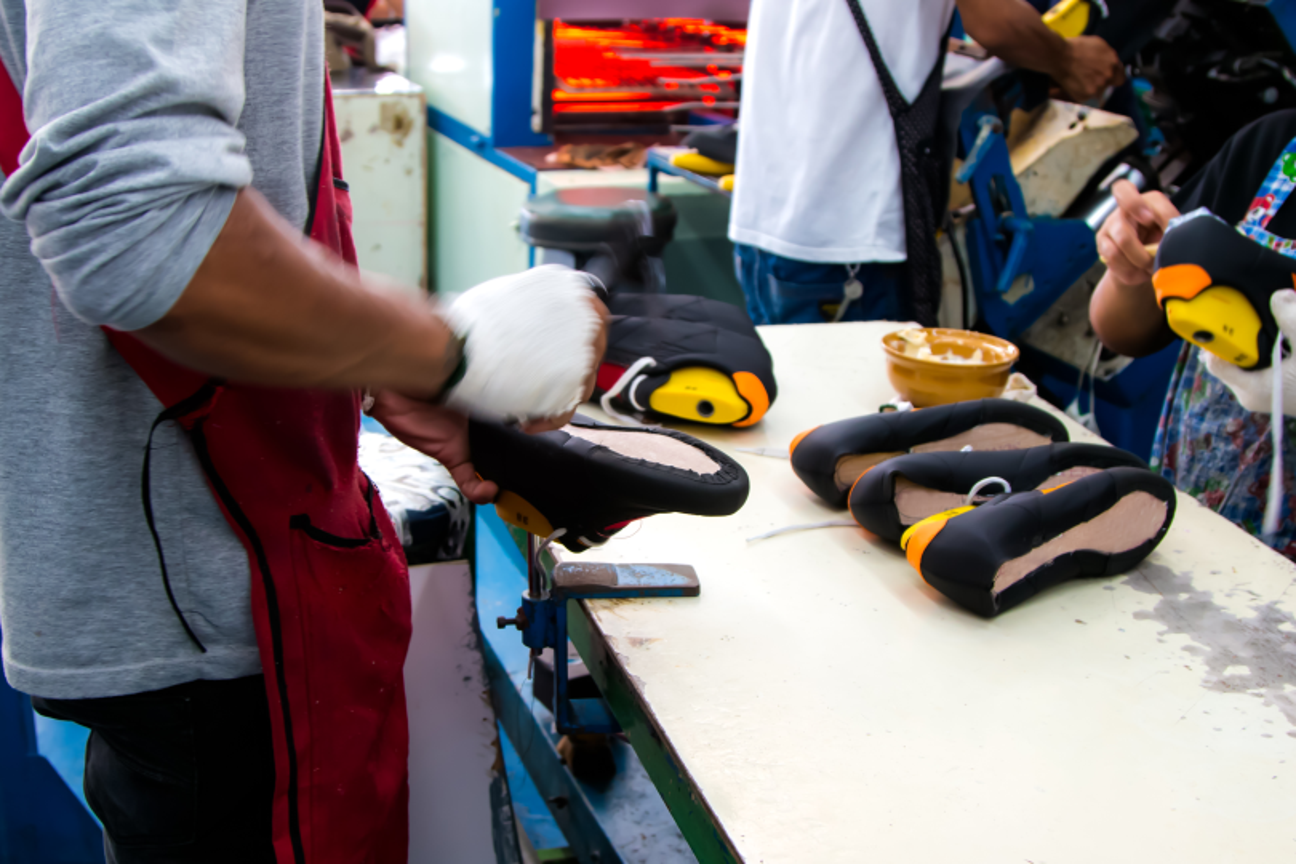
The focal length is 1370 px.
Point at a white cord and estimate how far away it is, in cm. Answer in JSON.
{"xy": [1277, 444], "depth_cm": 107.0}
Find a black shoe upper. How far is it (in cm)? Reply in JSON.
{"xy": [972, 472], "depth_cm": 102.5}
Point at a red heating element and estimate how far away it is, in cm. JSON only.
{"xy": [647, 66], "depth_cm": 221.4}
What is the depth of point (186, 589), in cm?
79.1
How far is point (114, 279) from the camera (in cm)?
64.6
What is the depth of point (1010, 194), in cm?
170.0
